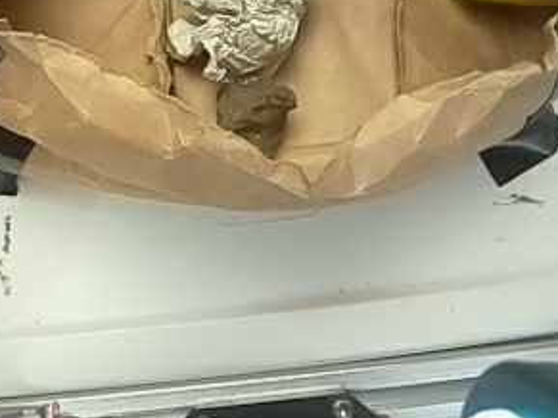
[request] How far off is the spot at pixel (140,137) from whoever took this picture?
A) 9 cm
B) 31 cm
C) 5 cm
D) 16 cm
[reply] D
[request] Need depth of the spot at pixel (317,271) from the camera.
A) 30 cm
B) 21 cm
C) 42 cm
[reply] A
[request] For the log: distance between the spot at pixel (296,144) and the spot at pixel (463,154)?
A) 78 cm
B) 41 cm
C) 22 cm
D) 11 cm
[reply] D
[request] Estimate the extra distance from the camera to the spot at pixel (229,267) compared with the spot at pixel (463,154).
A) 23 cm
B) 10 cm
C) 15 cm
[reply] B
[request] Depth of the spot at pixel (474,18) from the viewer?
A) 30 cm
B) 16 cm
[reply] A
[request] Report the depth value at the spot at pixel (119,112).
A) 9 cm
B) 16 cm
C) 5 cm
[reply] B
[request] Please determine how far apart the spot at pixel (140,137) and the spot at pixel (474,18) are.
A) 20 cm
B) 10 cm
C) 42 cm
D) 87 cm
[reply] A
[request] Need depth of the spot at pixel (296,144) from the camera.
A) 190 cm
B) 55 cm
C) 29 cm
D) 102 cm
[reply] C
